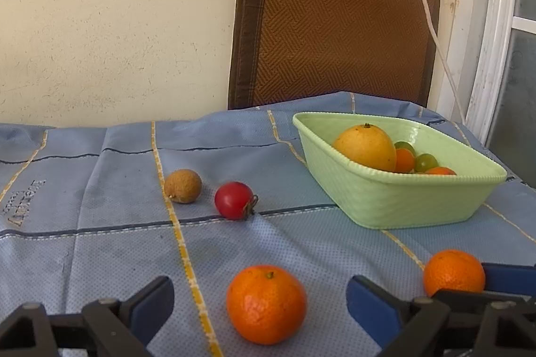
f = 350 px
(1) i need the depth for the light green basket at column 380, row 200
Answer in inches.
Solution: 9.4
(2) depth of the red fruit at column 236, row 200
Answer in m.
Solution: 0.246
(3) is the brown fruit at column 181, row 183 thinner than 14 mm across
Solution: no
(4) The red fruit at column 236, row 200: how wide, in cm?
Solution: 2.8
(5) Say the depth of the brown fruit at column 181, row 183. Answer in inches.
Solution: 10.3
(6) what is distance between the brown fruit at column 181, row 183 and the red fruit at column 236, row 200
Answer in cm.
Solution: 4.8
